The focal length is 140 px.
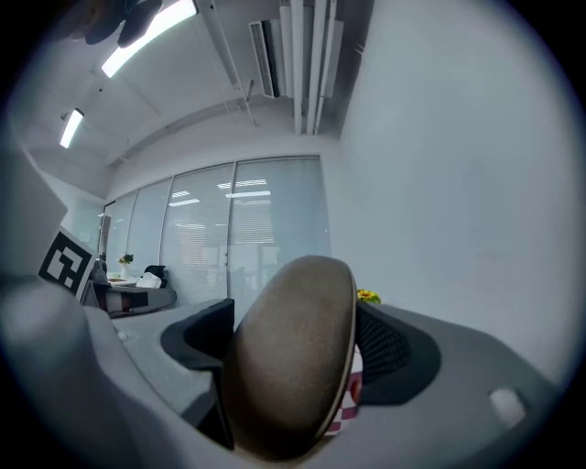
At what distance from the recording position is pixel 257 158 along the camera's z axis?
5.181 feet

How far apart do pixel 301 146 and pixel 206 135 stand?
5.287 feet

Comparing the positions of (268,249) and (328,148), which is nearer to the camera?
(268,249)

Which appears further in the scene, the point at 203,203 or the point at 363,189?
the point at 203,203

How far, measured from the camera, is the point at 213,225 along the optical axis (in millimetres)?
1471

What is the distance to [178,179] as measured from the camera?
163.5 centimetres

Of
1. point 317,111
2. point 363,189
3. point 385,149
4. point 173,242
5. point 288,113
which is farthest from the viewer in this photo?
point 288,113

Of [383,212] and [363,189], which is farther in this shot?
[363,189]

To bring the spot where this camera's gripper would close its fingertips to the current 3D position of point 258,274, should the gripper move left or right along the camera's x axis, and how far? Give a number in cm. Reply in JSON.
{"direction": "left", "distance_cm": 35.3}

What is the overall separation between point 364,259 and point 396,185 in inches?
27.15

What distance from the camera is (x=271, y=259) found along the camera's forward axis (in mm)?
1381

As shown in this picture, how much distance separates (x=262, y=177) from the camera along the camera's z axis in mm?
1549

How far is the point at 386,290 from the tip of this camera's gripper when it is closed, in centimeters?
100.1

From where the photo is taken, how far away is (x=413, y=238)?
0.586 m

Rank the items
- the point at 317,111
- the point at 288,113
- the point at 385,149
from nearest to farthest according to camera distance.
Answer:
1. the point at 385,149
2. the point at 317,111
3. the point at 288,113

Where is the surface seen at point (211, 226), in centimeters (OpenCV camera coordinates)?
(-96.5, -9.4, 147.2)

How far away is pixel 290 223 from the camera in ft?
4.710

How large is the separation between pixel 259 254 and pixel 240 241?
0.849 ft

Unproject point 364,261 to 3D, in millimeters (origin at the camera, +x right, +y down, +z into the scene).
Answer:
(637, 240, 1148)

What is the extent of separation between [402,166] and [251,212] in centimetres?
139.0

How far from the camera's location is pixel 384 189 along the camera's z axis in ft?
2.689

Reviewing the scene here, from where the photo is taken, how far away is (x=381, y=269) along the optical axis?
889mm

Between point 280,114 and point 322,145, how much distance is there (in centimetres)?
92.3

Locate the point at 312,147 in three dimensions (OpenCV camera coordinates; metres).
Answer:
(0.239, -1.113, 1.572)

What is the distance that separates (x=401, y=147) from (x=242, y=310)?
6.133ft

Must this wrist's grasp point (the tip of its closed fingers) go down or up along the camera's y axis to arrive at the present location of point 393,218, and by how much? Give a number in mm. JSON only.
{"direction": "up", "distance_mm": 155}

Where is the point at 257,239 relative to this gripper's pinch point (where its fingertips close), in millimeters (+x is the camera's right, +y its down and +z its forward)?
(-371, -3, 1317)
